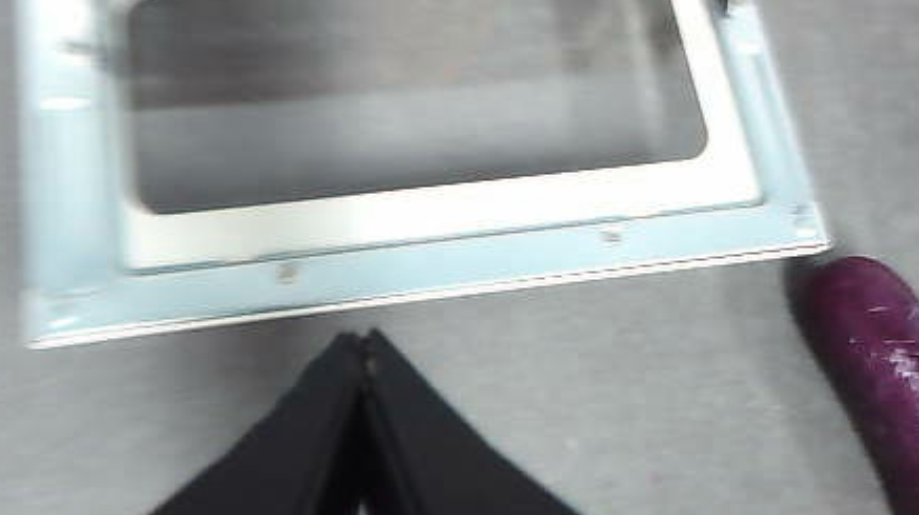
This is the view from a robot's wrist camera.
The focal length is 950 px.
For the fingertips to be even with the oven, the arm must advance two hundred eighty-seven millimetres.
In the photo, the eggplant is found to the right of the gripper.
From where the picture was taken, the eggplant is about three hundred sixty-seven millimetres away.
